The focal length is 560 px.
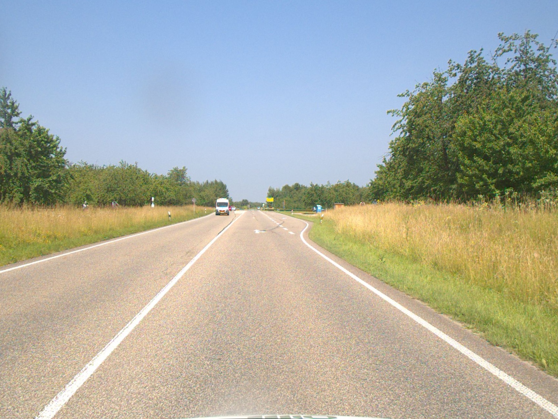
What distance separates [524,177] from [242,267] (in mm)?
23547

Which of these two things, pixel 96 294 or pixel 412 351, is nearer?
pixel 412 351

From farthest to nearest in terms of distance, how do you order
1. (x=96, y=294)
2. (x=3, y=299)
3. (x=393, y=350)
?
(x=96, y=294)
(x=3, y=299)
(x=393, y=350)

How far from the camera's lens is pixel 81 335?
6627 millimetres

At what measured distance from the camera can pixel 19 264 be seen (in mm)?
14148

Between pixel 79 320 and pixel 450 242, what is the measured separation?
10248mm

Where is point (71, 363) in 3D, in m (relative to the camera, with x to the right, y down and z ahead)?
(-2.03, 1.44, 5.46)

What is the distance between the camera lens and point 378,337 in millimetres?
6833

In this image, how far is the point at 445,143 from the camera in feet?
132

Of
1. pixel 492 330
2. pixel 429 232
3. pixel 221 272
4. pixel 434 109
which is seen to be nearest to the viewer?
pixel 492 330

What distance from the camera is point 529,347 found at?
6.21m

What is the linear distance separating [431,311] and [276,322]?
2525 millimetres

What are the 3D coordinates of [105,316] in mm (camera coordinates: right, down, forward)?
(-2389, 1405, 7676)

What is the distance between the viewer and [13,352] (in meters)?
5.79

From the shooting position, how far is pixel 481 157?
32.5 meters

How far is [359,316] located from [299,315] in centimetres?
85

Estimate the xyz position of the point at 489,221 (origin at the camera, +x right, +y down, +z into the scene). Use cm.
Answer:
(589, 32, 1595)

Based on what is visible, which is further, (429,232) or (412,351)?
(429,232)

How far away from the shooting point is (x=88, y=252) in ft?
56.9

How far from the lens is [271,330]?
7.01m

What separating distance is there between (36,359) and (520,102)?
32.1m

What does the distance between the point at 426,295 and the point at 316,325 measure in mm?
3013

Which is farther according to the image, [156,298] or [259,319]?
[156,298]
